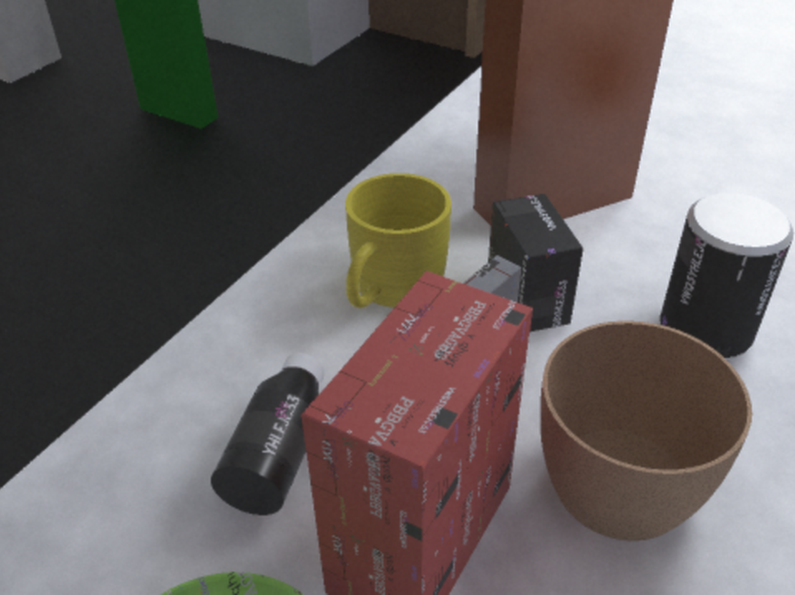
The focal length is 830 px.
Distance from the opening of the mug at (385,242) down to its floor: 0.072 metres
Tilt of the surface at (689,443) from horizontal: 73°
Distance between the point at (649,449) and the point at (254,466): 0.267 metres
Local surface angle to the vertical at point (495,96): 0°
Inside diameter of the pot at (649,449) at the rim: 0.117 metres
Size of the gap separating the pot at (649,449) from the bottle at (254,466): 0.149 metres
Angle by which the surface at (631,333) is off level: 89°
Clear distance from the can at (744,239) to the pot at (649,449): 0.080 metres
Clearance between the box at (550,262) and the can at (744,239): 0.071 metres
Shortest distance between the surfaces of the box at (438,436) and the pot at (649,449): 0.014 metres
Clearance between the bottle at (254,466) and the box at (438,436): 0.049 metres
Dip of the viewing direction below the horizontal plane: 41°
